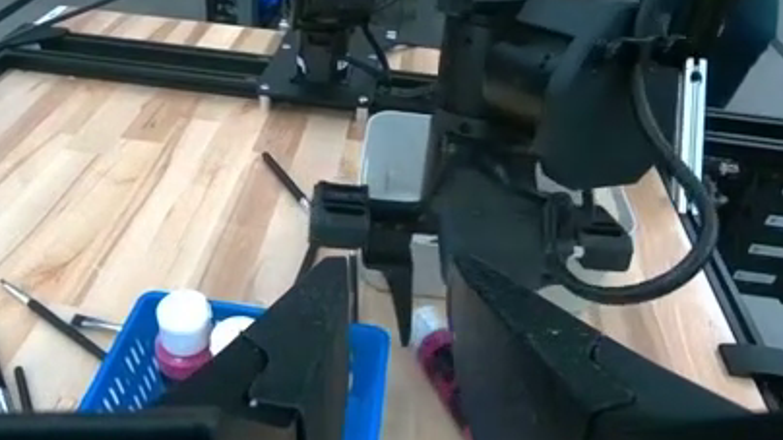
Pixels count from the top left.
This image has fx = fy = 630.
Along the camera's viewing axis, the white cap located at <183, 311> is 31.8 cm out.
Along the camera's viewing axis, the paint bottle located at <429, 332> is 41.8 cm out.
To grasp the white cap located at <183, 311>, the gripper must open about 2.6 cm.
